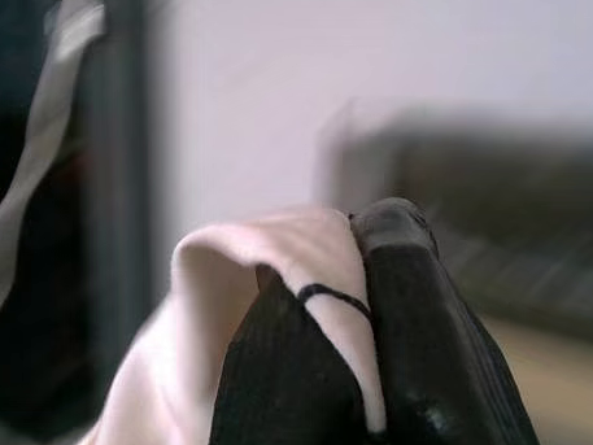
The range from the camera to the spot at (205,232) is 7.6 centimetres.
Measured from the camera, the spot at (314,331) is 6.2 centimetres away.
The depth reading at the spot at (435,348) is 5.9 centimetres.
